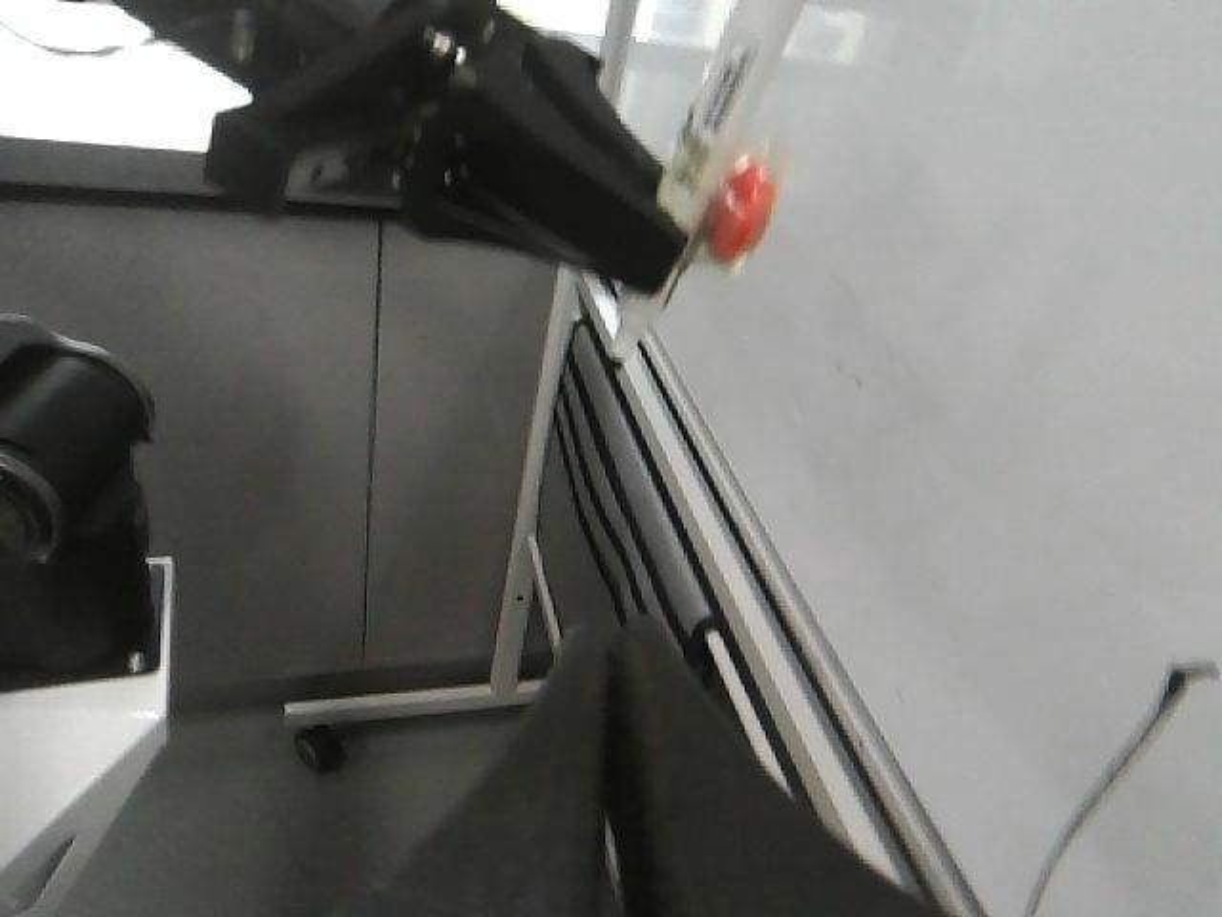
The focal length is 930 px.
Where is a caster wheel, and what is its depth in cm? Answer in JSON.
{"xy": [319, 749], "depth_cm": 127.1}
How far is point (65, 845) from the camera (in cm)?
44.6
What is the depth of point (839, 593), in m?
0.444
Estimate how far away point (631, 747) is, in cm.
8.9
